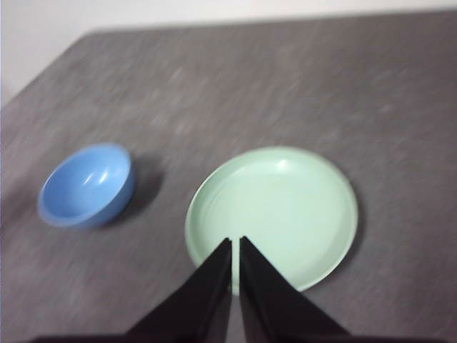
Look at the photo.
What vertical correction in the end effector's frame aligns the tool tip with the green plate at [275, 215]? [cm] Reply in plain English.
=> Shift 12.4 cm down.
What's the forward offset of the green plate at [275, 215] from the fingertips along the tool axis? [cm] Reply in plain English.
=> Around 24.7 cm forward.
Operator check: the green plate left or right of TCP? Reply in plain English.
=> Right, no doubt.
